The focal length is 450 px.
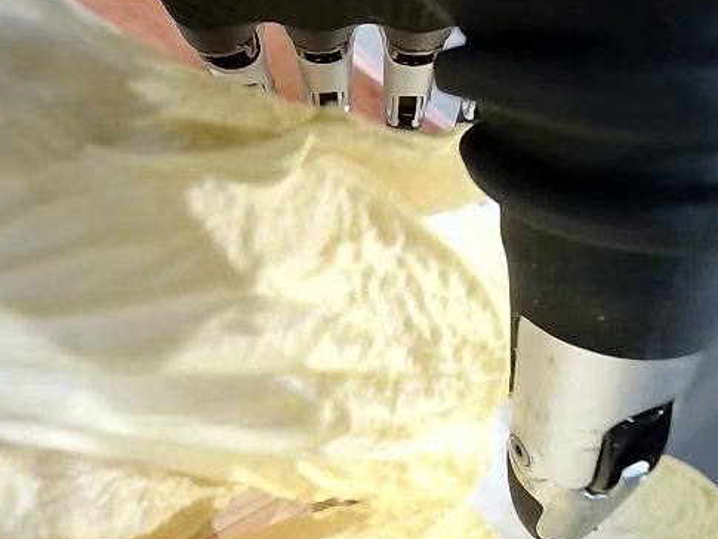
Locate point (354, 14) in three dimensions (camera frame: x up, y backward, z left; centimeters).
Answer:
(4.3, -7.7, 0.1)

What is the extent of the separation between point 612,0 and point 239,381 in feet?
0.438

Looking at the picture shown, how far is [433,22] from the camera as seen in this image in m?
0.081

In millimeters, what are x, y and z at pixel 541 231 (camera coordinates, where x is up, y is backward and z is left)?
(5, -65, -27)

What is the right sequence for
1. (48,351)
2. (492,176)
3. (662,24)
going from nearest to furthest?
1. (662,24)
2. (492,176)
3. (48,351)

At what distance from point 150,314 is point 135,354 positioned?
0.49 inches

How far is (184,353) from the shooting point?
14.1cm

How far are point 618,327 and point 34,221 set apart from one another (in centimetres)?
15.5

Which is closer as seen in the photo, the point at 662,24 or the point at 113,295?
the point at 662,24

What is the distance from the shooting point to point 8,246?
0.441 feet

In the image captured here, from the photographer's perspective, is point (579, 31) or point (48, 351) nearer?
point (579, 31)

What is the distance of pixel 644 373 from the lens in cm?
7.1

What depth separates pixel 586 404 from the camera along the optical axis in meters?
0.077

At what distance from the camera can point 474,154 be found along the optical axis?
0.068 m

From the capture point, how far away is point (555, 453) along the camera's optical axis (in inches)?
3.42

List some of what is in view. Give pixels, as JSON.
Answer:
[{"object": "cabbage", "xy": [262, 308]}]

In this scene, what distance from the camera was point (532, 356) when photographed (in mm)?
80

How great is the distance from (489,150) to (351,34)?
0.087 m
